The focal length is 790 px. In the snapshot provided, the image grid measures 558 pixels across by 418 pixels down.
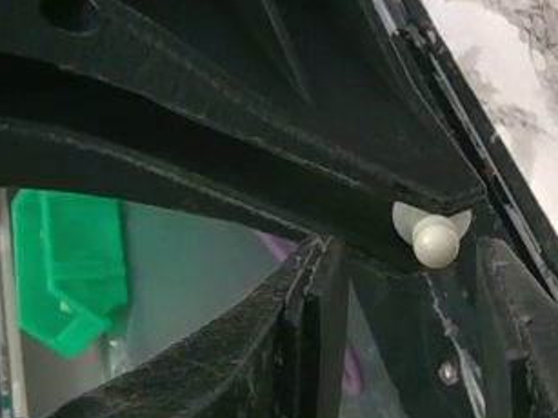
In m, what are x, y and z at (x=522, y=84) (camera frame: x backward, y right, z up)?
(-0.380, 0.122, 0.062)

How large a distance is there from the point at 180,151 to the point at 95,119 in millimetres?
17

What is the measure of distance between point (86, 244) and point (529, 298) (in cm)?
79.8

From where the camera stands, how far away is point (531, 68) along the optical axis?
375mm

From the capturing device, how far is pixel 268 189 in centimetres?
16.1

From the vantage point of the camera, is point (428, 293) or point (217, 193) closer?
point (217, 193)

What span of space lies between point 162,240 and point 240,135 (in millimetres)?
653

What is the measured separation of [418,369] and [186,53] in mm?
330

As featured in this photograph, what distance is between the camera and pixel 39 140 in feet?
0.523

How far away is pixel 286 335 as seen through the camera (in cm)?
9.7

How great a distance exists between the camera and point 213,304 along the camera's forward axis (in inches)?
26.68

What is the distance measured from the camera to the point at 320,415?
0.374ft

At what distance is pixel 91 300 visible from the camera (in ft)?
2.825

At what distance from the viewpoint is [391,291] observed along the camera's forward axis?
0.463 meters

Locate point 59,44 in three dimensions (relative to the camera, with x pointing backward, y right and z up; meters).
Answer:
(-0.143, -0.037, 0.029)

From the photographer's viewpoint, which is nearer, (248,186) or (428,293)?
(248,186)

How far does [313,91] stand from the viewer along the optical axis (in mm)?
152

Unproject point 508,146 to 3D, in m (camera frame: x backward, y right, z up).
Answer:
(-0.387, 0.116, 0.031)

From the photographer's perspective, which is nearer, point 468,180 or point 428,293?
point 468,180

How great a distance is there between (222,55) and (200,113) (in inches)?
0.55

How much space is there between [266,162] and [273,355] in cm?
7.7
